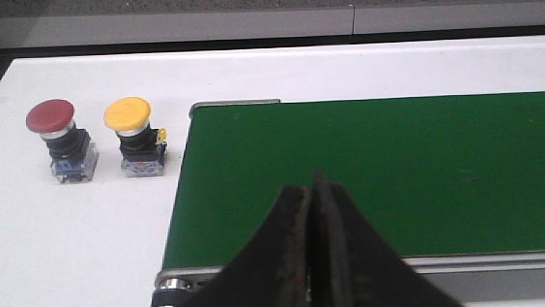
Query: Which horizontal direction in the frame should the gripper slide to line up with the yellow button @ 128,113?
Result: left
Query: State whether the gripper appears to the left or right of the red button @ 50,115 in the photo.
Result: right
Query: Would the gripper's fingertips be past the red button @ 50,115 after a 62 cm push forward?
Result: yes
